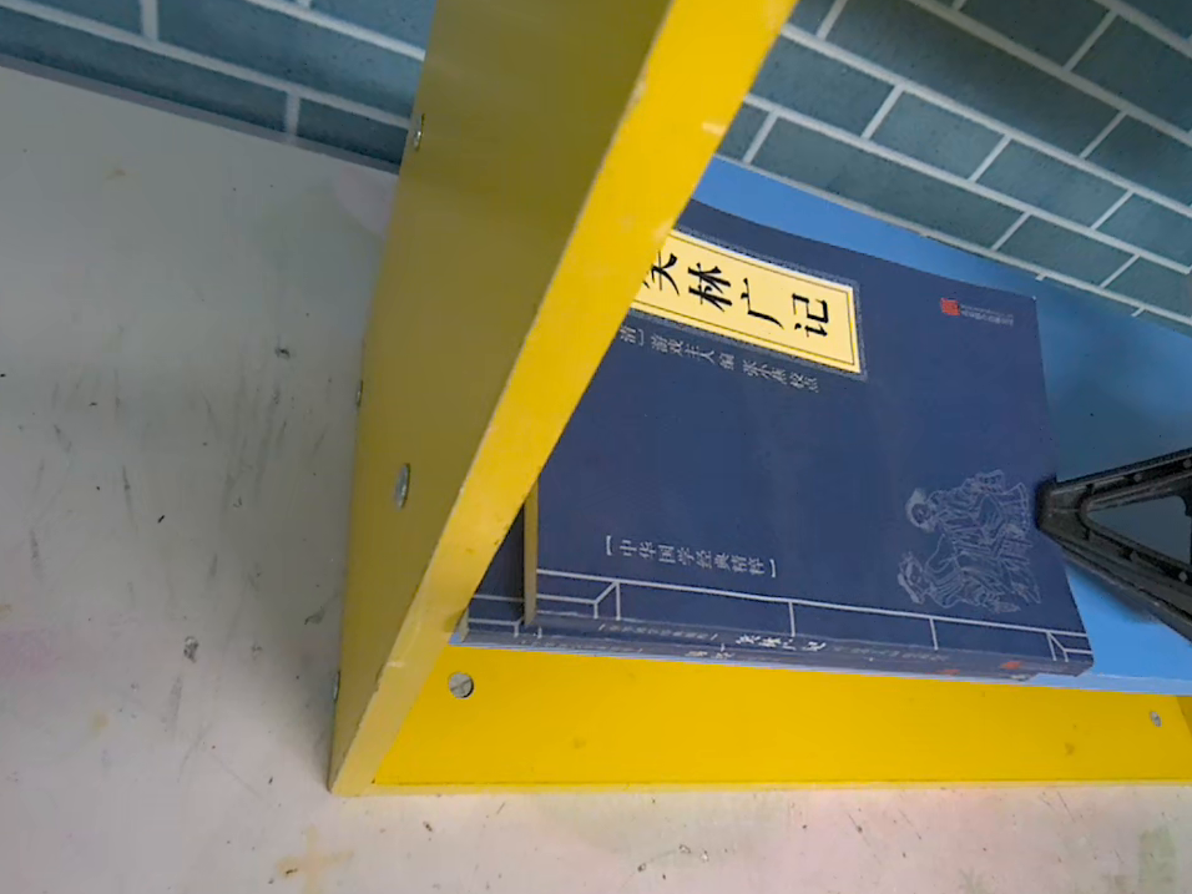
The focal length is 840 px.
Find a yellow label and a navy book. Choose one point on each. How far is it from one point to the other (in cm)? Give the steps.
Yellow label: at (711, 288), depth: about 25.0 cm
Navy book: at (802, 459), depth: about 24.2 cm
Offset in the image plane: about 5.5 cm
Depth offset = 25.0 - 24.2 = 0.8 cm
Straight-line distance = sqrt(offset in the image plane^2 + depth offset^2) = sqrt(5.5^2 + 0.8^2) = 5.6 cm
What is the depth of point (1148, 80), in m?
0.520
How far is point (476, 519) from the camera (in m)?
0.161
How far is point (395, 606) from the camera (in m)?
0.208
